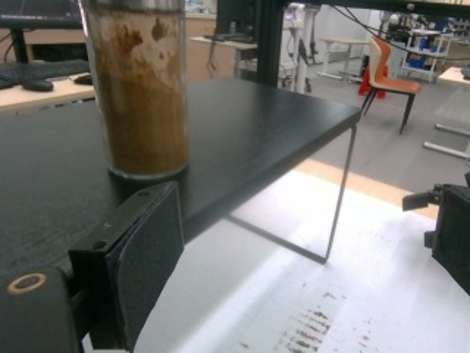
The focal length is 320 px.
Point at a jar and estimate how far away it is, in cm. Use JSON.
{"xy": [140, 88], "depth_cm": 15.4}
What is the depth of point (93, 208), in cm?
15.1
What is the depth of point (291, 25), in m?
2.765
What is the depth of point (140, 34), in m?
0.143
